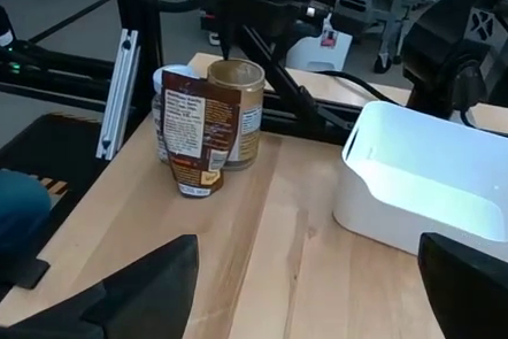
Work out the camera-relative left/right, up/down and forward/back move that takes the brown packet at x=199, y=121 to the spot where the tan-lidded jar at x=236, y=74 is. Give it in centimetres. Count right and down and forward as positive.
[3.3, -5.1, 2.1]
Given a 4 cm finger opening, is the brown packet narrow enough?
Nope
